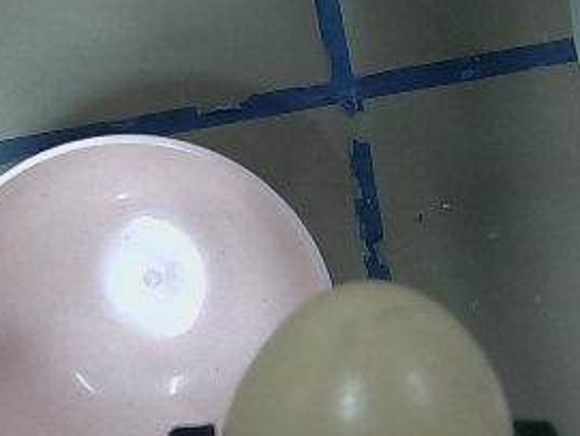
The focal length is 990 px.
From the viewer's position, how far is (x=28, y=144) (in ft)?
1.338

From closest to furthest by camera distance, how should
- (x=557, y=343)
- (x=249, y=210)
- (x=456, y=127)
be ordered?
(x=249, y=210) < (x=456, y=127) < (x=557, y=343)

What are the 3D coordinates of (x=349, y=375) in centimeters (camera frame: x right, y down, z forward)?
(0.9, 2.3, 14.7)

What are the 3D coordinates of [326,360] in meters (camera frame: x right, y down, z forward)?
(0.005, 0.021, 0.150)

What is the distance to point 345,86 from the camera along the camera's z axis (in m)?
0.405

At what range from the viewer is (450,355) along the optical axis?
0.153 metres

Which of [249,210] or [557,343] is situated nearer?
[249,210]

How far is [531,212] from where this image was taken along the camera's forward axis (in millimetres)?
422

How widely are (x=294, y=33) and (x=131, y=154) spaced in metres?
0.085

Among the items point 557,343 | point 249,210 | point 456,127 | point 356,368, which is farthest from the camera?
point 557,343

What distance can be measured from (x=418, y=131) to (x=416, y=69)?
2.6cm

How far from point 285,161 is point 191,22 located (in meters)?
0.070

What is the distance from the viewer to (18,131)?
0.406 metres

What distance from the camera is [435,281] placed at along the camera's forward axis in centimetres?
42.9

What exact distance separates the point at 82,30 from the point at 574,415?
27.0cm

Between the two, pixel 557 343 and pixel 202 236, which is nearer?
pixel 202 236

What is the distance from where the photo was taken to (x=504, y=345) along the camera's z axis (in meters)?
0.437

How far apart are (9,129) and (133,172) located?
0.061 m

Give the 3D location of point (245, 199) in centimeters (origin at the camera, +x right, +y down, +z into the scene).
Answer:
(-1.7, -0.7, 38.3)

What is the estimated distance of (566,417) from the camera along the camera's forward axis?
447 mm

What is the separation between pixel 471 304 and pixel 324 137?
98 mm

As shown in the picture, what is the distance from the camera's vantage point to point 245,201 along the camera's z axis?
38.4 cm
